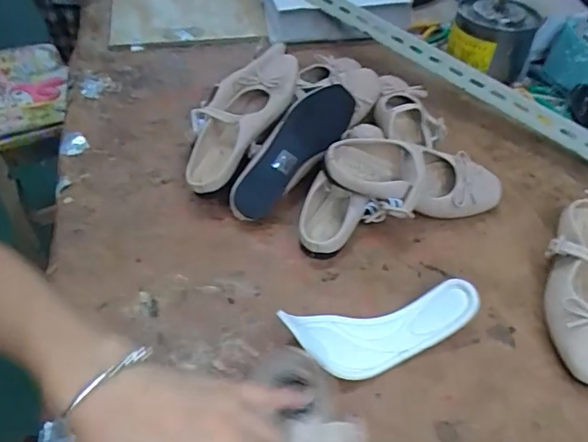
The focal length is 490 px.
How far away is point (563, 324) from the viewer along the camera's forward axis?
0.504 metres

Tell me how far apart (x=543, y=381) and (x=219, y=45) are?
0.768 metres

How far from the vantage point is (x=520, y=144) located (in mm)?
748

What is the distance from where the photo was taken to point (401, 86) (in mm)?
778

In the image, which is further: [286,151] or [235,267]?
[286,151]

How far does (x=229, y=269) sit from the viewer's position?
574 millimetres

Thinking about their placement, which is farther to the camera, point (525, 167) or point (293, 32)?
point (293, 32)

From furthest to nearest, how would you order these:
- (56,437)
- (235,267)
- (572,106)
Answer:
(572,106), (235,267), (56,437)

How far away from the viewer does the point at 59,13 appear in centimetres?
148.5

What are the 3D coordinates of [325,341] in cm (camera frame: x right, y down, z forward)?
(3.2, 12.3, 50.3)

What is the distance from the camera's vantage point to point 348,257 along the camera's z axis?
60.1cm

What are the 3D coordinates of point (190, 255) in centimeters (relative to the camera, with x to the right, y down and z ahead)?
(-12.3, 4.1, 58.2)

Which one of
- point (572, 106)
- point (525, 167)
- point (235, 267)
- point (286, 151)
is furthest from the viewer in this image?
point (572, 106)

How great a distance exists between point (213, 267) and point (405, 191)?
0.806ft

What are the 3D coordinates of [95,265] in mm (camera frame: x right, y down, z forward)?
(-229, 51, 565)

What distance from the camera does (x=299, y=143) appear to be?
65.0 cm

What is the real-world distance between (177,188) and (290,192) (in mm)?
156

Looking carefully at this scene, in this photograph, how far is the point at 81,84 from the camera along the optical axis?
833 mm

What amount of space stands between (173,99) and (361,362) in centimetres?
55.0

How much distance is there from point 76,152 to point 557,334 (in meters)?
0.665

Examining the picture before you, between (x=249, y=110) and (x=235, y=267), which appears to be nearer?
(x=235, y=267)

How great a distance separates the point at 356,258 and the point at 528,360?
0.216m

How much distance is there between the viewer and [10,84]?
118.5cm
